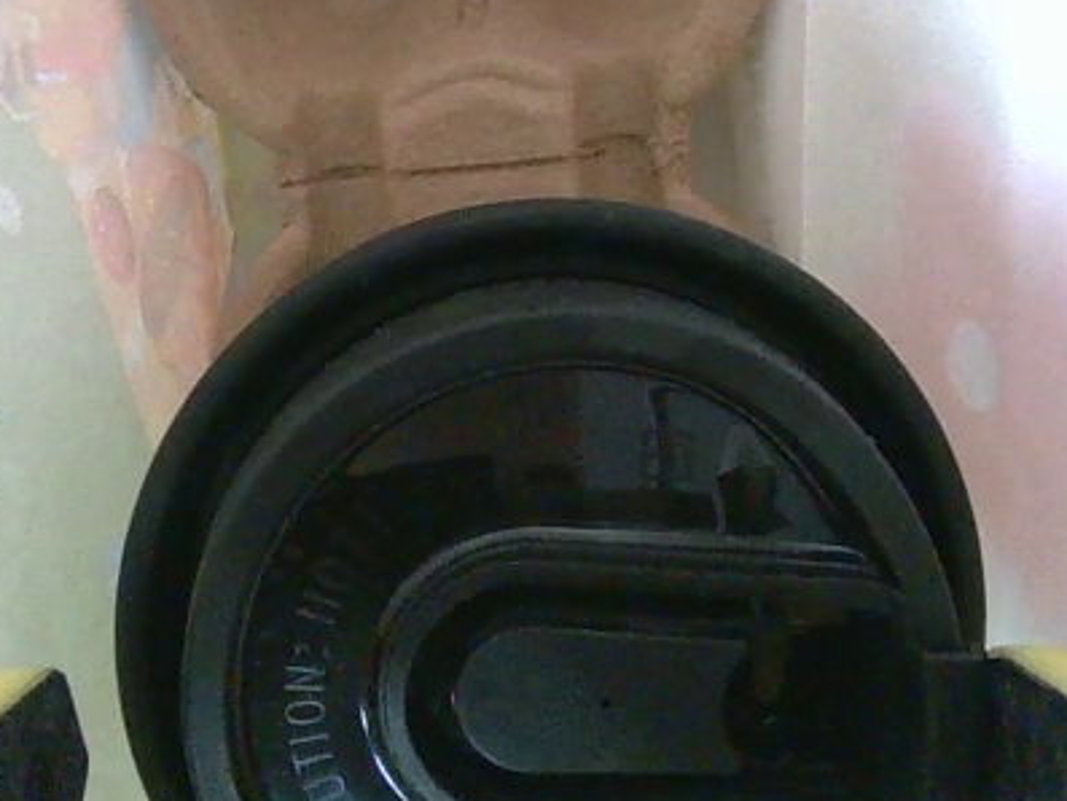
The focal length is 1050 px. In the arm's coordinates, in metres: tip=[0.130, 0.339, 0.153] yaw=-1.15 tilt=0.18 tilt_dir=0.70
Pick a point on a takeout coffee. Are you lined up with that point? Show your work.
Takeout coffee: at (552, 686)
Where the gripper would land: (525, 696)
Gap right in the image ≈ 0.002 m
Gap up in the image ≈ 0.000 m
Image right, in the arm's axes = (cos(yaw), sin(yaw)) = (cos(-1.15), sin(-1.15)) = (0.408, -0.913)
Image up, in the arm's axes = (-sin(yaw), cos(yaw)) = (0.913, 0.408)
Move = gap right × image right + gap up × image up = 0.002 × (0.408, -0.913) + 0.000 × (0.913, 0.408) = (0.001, -0.002) m
Goal = tip + move = (0.130, 0.339) + (0.001, -0.002) = (0.131, 0.337) m
Distance to move = √(0.001² + (-0.002)²) = 0.002 m
Lined up (within 0.02 m)? 0.002 < 0.02, so yes
